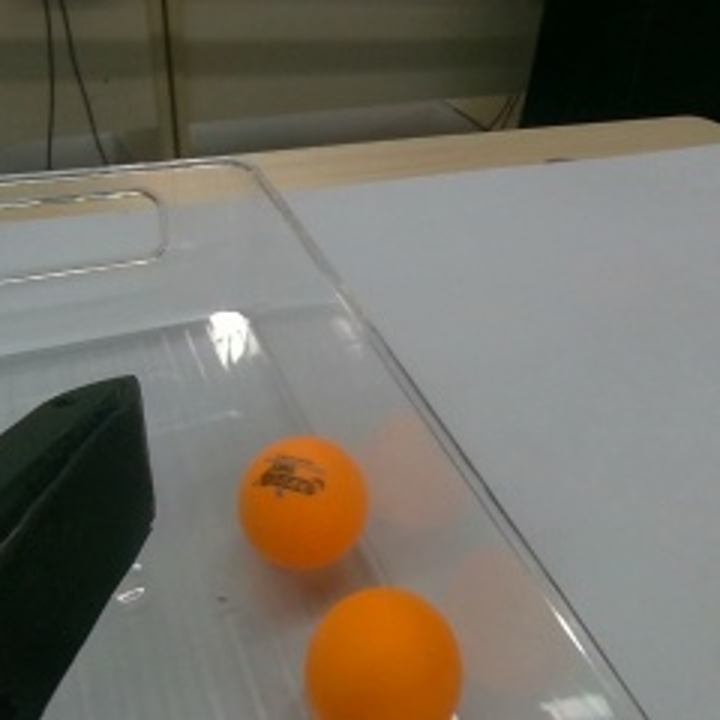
[INFO] object width the orange ball near (301,490): 4 centimetres
[INFO] range to the orange ball near (301,490): 18 centimetres
